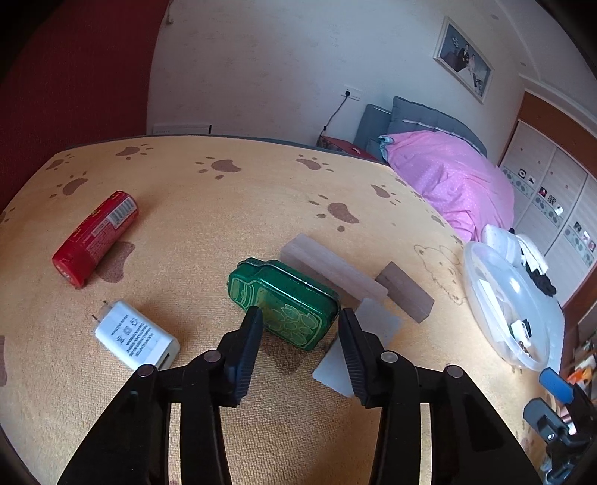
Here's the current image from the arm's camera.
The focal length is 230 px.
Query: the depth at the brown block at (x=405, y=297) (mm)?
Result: It's roughly 183 millimeters from the lens.
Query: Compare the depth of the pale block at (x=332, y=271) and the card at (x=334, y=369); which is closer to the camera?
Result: Closer: the card
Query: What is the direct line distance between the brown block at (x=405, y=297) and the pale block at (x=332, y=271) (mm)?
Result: Somewhere around 71 millimeters.
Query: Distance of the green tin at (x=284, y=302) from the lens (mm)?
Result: The camera is 117 millimeters from the green tin at (x=284, y=302).
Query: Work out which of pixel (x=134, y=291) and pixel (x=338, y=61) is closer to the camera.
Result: Should be pixel (x=134, y=291).
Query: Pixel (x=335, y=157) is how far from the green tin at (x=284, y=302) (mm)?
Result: About 405 millimeters, straight-line.
